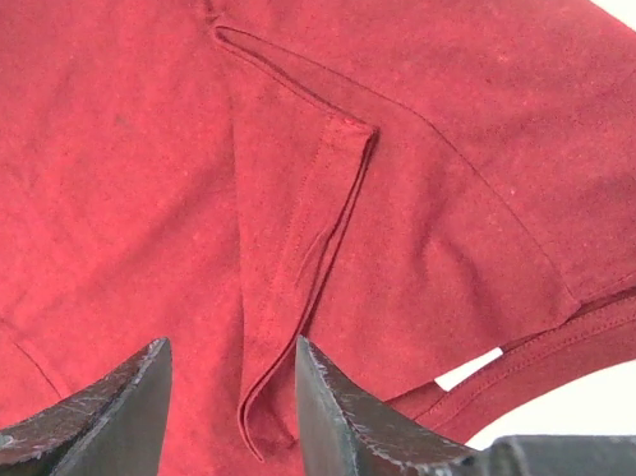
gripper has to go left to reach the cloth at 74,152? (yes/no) yes
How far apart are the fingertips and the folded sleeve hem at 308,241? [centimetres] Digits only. 11.7
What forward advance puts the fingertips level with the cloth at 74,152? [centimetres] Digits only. 18.0
